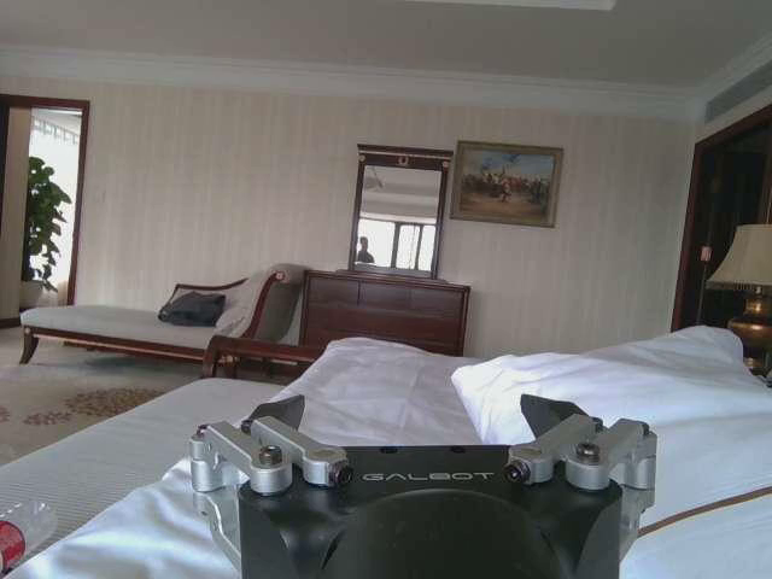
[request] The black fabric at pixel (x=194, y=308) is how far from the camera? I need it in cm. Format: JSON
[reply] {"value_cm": 335}
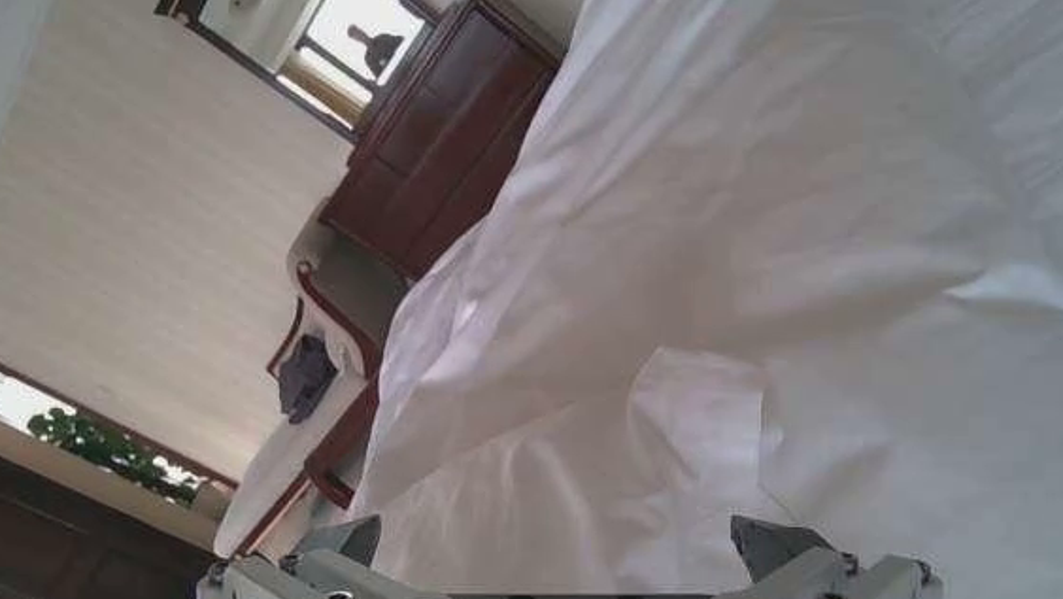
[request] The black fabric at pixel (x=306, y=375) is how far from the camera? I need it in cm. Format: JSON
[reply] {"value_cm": 358}
